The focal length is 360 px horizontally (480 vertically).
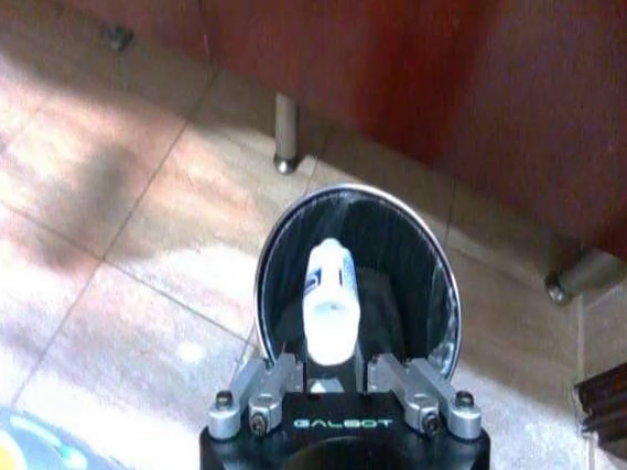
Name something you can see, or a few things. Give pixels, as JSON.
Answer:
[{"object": "white bottle", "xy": [328, 301]}, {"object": "trash bin", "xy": [357, 284]}]

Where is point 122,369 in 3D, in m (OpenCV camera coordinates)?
(-0.320, 0.169, 0.596)

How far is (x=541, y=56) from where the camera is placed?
1.394ft

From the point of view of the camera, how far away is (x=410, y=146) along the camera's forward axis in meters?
0.588

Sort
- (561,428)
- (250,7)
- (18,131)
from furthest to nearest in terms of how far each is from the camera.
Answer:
(18,131) → (561,428) → (250,7)

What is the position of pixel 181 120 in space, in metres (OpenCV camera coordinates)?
(-0.299, -0.194, 0.805)

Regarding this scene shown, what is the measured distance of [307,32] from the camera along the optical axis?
1.719 ft

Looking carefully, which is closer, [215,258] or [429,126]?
[429,126]

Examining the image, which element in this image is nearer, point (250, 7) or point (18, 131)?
point (250, 7)

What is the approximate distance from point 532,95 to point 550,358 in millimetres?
420

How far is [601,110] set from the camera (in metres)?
0.437

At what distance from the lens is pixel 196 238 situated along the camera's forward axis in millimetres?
700

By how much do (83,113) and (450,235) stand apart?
82.6 cm

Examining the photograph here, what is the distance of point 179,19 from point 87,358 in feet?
1.489

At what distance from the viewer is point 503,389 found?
0.650 m

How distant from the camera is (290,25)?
52.8cm

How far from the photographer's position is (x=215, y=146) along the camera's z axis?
0.786m

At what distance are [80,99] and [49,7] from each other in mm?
281
